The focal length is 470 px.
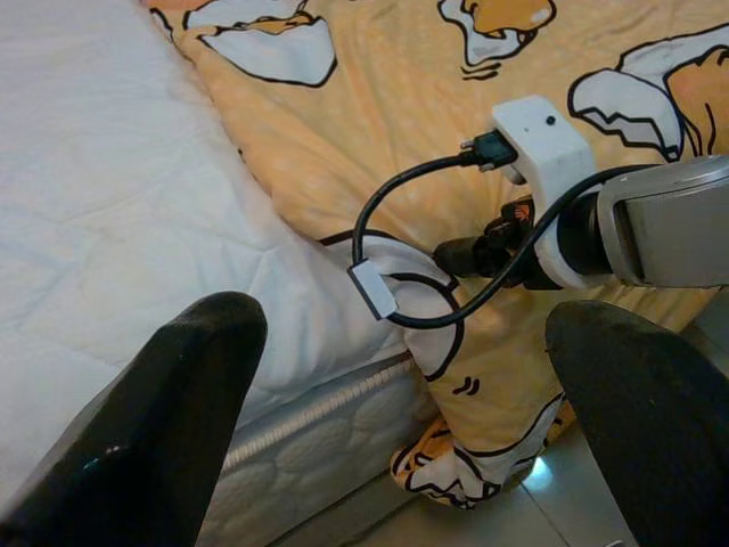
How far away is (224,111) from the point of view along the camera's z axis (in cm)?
36.1

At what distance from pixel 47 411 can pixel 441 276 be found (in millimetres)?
250

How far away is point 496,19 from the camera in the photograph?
495mm

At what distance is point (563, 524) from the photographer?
0.752m

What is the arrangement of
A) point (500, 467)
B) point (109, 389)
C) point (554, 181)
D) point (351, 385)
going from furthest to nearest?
point (500, 467) → point (351, 385) → point (554, 181) → point (109, 389)

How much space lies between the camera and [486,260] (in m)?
0.292

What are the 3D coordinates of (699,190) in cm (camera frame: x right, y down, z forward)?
(13.2, -3.4, 18.5)

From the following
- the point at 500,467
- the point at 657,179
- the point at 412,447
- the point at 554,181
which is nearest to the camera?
the point at 657,179

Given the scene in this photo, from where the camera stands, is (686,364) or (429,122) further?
(429,122)

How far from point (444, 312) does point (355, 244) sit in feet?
0.343

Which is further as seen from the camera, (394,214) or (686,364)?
(394,214)

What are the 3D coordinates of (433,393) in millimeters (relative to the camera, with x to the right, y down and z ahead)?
(50, 92, 362)

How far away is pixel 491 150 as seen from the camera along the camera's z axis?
9.68 inches

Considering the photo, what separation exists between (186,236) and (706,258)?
11.76 inches

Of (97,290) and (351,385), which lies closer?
(97,290)

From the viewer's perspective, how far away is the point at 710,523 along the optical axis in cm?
5.8

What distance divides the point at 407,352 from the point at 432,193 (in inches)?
4.82

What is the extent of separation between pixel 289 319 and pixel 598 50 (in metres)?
0.412

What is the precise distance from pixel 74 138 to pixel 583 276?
0.398 m

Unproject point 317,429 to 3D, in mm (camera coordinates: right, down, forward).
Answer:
(-40, 117, 354)

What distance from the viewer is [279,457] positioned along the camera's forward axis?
35.0 cm

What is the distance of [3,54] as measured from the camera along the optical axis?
46.2 cm

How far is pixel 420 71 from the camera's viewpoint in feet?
1.393
